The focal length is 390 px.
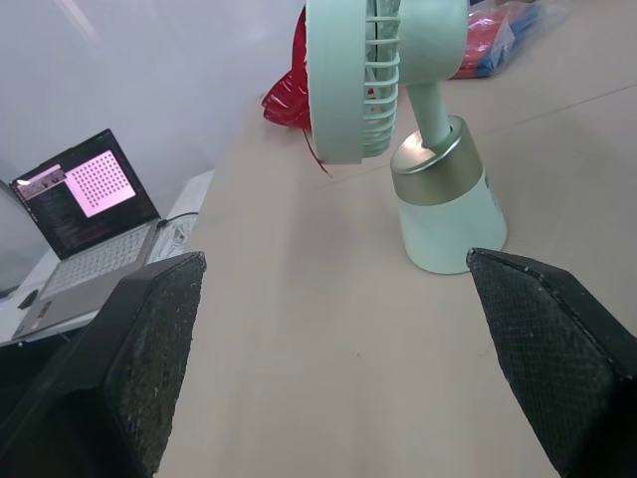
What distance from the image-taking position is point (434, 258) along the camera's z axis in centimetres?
29.3

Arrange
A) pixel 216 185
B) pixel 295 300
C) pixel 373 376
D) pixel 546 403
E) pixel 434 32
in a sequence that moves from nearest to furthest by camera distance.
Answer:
pixel 546 403 < pixel 434 32 < pixel 373 376 < pixel 295 300 < pixel 216 185

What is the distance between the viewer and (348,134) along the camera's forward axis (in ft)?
0.650

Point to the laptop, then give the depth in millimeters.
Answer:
(95,224), 862 millimeters

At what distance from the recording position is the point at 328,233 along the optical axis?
0.387m

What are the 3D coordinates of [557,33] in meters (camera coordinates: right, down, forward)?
(0.299, -0.255, 0.490)

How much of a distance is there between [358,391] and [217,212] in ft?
1.096

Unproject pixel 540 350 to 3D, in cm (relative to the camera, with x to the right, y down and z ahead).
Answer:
(4.1, 2.1, 7.2)

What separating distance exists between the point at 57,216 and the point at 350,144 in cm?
89.6

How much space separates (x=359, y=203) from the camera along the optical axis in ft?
1.315

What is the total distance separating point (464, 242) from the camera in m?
0.279

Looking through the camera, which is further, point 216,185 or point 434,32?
point 216,185

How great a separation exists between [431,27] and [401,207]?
0.129 meters

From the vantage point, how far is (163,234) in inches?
31.30

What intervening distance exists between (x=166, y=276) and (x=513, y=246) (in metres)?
0.271

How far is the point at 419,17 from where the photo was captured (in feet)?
0.609

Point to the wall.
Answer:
(120, 70)

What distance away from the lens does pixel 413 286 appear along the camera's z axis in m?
0.297

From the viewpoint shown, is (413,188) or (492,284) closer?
(492,284)
